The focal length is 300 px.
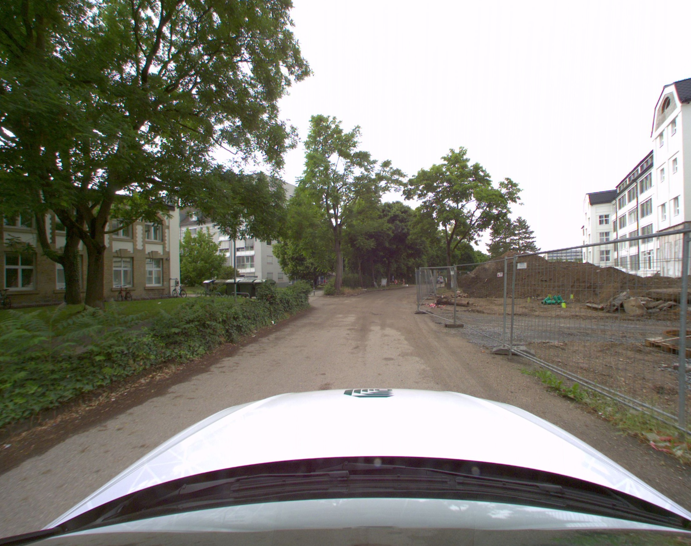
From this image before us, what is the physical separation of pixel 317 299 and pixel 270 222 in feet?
38.2

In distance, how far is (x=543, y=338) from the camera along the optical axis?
633cm

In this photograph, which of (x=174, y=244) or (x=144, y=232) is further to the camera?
(x=174, y=244)

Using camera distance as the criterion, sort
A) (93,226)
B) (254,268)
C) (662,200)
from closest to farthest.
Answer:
(93,226), (662,200), (254,268)

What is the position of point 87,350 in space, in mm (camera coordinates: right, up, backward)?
(-3639, -1084, -4429)

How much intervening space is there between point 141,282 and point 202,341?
870 inches

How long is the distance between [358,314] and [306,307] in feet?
11.2

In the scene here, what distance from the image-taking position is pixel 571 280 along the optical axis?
55.6 feet

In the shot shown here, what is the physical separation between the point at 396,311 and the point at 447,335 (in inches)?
203

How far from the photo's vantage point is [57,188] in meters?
5.01

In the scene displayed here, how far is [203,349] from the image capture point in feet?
19.6

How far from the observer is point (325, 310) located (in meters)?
14.1

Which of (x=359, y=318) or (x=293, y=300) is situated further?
(x=293, y=300)

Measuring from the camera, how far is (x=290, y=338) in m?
7.66

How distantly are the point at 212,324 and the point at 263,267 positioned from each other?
48194mm

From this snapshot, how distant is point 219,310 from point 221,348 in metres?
0.97

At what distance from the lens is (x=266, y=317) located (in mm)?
9635

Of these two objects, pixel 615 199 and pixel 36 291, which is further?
pixel 615 199

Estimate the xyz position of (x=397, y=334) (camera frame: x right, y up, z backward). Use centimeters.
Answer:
(146, -167, -809)

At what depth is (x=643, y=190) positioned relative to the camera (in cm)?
4600

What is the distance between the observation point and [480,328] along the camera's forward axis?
28.1 ft

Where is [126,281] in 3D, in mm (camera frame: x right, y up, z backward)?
(-16785, -635, -23913)

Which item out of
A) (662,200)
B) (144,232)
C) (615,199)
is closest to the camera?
(144,232)
